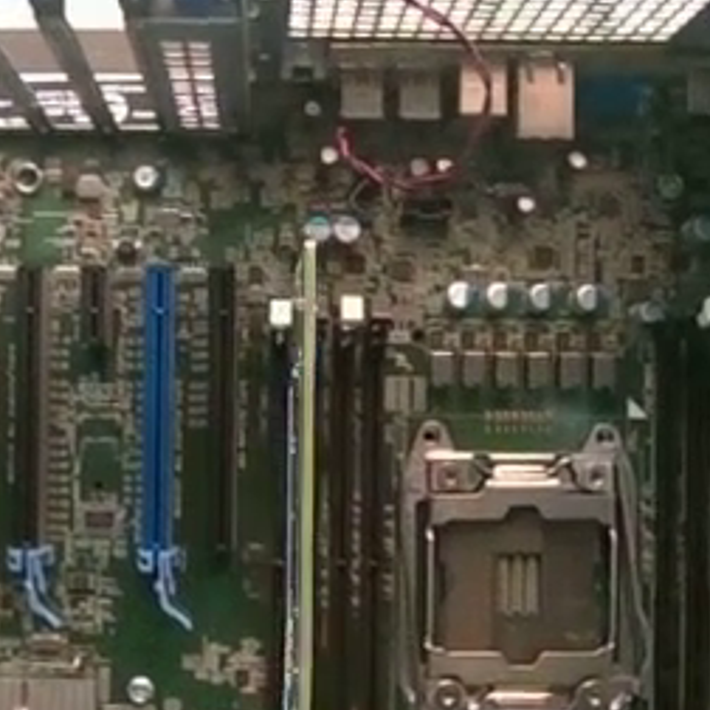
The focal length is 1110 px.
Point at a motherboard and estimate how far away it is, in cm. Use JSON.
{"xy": [288, 378], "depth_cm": 35.7}
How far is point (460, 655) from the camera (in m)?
0.353
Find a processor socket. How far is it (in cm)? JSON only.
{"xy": [519, 539], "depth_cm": 35.6}
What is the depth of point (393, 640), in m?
0.357
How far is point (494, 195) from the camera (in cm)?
36.1
